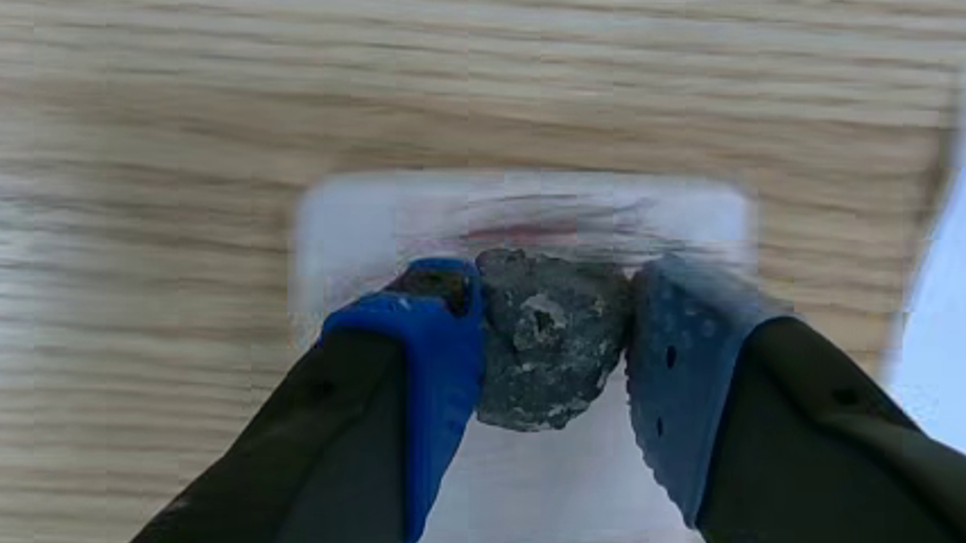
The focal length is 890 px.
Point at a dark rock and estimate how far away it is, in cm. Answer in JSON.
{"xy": [555, 315], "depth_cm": 13.7}
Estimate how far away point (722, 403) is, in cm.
11.8
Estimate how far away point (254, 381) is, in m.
0.146
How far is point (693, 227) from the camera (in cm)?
12.4
